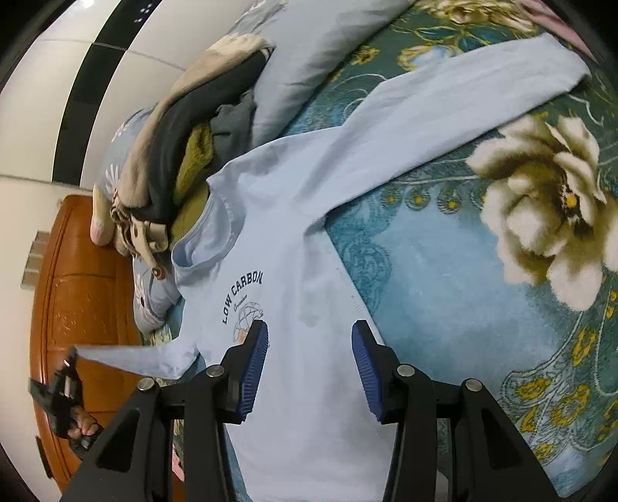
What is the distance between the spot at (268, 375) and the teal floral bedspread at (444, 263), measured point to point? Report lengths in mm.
225 mm
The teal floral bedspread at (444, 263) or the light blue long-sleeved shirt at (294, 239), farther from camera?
The light blue long-sleeved shirt
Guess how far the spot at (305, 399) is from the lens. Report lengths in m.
0.223 m
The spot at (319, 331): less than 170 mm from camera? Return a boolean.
False
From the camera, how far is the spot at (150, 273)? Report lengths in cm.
48.3 cm
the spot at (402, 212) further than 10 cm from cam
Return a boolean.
True
